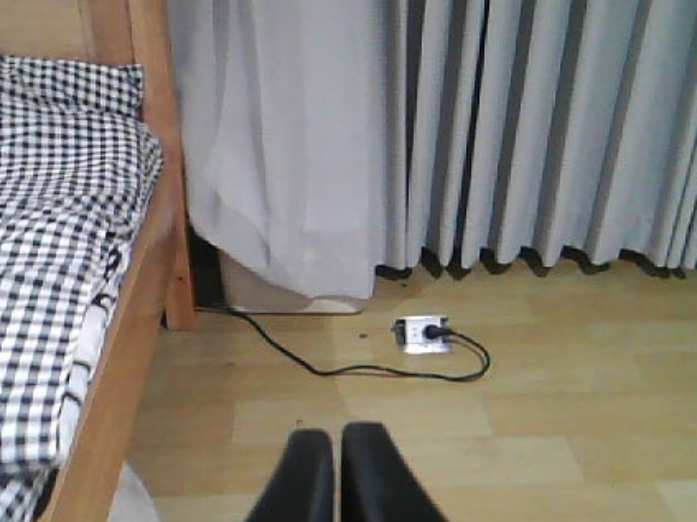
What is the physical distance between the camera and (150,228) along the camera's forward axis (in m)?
1.364

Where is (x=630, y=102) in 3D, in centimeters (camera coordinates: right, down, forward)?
(63.1, -35.4, 186.7)

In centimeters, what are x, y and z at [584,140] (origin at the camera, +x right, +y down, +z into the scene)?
(54.2, -27.6, 191.0)

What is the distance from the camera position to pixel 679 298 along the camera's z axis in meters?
1.984

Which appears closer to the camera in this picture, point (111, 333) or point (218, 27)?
point (111, 333)

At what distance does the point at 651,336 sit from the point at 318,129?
0.868 m

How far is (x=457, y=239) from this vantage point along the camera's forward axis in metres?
2.006

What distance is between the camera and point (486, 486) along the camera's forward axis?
1420mm

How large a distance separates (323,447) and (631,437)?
1559mm

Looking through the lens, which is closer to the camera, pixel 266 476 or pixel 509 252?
pixel 266 476

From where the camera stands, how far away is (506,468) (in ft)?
4.800

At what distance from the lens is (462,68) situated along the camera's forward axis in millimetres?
1793

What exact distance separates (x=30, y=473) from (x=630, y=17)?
1564 mm

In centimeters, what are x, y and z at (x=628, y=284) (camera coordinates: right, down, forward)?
(68.9, 5.8, 203.7)

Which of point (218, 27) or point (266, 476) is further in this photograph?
point (218, 27)

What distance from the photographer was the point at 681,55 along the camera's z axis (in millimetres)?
1850

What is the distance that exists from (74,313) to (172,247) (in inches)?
29.09

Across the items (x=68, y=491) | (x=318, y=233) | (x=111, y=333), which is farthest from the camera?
(x=318, y=233)

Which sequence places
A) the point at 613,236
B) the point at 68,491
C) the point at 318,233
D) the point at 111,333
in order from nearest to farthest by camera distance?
the point at 68,491 < the point at 111,333 < the point at 318,233 < the point at 613,236

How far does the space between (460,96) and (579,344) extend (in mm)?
606

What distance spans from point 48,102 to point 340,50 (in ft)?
1.863

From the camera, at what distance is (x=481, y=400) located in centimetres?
162.6

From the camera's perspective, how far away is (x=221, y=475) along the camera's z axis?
1426mm
